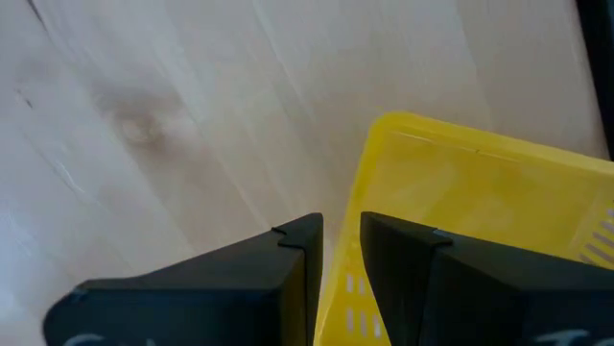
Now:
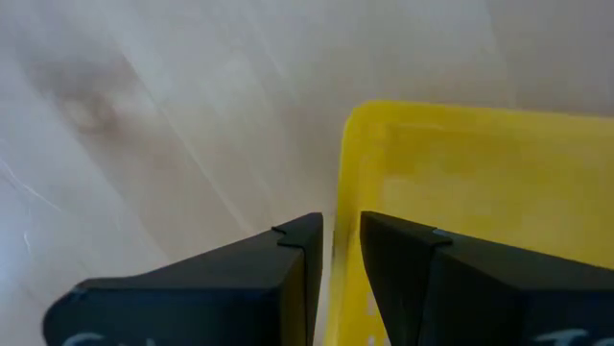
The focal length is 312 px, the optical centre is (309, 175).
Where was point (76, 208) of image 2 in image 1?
[122, 210]
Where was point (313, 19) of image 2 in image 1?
[331, 57]
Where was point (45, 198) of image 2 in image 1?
[97, 201]
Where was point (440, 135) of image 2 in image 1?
[436, 154]
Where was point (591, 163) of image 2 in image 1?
[563, 180]
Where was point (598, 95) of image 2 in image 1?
[568, 123]
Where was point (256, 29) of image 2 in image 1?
[283, 64]
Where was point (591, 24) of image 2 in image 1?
[560, 66]
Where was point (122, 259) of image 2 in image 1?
[159, 255]
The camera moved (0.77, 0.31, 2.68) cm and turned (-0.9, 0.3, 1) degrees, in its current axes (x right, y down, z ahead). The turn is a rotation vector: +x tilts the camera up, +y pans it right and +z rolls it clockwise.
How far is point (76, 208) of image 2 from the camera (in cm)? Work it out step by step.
Match in image 1: (122, 210)
Lens distortion: small
With the camera's turn undone = (122, 210) rotated by (0.9, -0.3, -1) degrees = (121, 208)
Shift in x = 121 - 76 = 45 px
Pixels from centre = 121 - 309 = -188 px
Depth = (focal length × move right - pixels from centre × move ahead) / shift = (312 × 0.77 - (-188) × 2.68) / 45 = (240.24 - (-503.84)) / 45 = 744.08 / 45 = 16.5 cm
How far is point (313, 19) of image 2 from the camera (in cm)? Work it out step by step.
Match in image 1: (331, 57)
Lens distortion: small
With the camera's turn undone = (331, 57) rotated by (0.9, -0.3, -1) degrees = (327, 51)
Shift in y = 51 - 19 = 32 px
Pixels from centre = 51 - 175 = -124 px
Depth = (focal length × move down - pixels from centre × move ahead) / shift = (312 × 0.31 - (-124) × 2.68) / 32 = (96.72 - (-332.32)) / 32 = 429.04 / 32 = 13.4 cm
